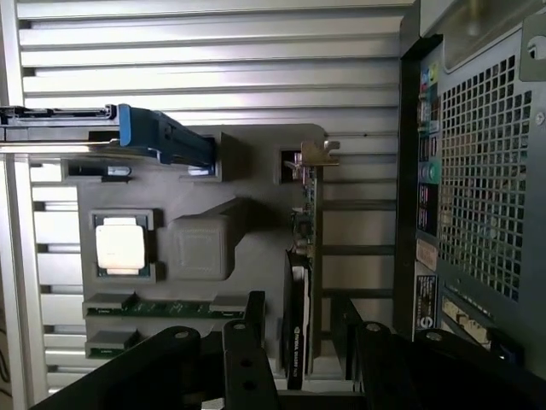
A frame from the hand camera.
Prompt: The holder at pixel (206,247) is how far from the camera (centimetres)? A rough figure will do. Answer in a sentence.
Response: From the viewpoint of this photo, the holder at pixel (206,247) is 15 cm away.

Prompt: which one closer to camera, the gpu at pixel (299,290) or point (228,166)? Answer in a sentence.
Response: Between the gpu at pixel (299,290) and point (228,166), the one that comes first in depth is the gpu at pixel (299,290).

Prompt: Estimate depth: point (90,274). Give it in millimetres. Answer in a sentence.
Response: Measured from the camera, point (90,274) is 301 mm away.

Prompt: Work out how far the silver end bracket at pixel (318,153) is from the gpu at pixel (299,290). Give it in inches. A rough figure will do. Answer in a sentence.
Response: The direct distance between the silver end bracket at pixel (318,153) and the gpu at pixel (299,290) works out to 4 in.

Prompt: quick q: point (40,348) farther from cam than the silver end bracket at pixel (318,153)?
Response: yes

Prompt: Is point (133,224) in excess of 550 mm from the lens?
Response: no

